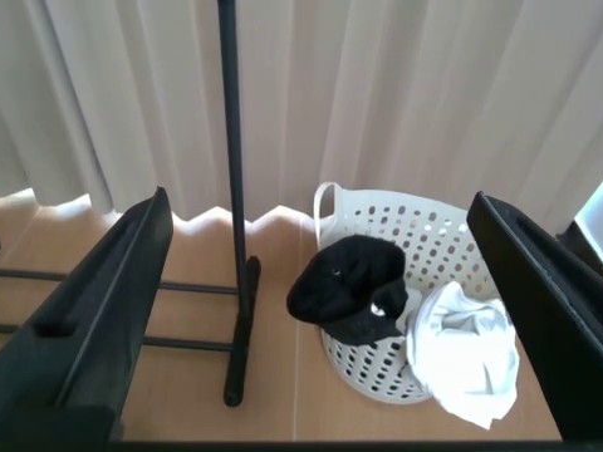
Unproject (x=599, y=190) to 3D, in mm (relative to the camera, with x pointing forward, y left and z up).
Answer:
(1194, -868, 104)

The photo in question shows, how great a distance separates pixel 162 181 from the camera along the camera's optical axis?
1198 millimetres

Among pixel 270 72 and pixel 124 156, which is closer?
pixel 270 72

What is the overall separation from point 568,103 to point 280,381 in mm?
961

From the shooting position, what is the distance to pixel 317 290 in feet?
2.289

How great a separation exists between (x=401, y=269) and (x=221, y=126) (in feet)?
2.067

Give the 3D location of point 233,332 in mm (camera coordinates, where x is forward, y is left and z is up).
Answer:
(1016, 170, -265)

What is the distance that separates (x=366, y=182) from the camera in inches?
47.12

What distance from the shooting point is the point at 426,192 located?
1.207 m

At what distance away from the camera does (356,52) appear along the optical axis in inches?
36.12

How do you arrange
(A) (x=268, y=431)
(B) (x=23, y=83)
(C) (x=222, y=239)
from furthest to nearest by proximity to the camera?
(C) (x=222, y=239) → (B) (x=23, y=83) → (A) (x=268, y=431)

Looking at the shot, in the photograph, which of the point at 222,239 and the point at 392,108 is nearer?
the point at 392,108

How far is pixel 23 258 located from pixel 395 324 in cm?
104.2

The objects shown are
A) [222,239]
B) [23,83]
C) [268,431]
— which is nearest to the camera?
[268,431]

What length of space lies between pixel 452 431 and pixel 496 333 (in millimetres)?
362

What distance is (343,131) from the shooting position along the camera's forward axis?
1.064 metres

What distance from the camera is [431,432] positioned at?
2.894 ft

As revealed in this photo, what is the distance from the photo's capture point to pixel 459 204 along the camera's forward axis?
1.240 m

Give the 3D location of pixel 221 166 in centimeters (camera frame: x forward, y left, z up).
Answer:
(118.3, 23.1, 17.4)

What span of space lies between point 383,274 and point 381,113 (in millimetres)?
480

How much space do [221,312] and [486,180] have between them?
827 mm

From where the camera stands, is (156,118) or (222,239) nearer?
(156,118)

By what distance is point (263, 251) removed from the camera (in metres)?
1.217
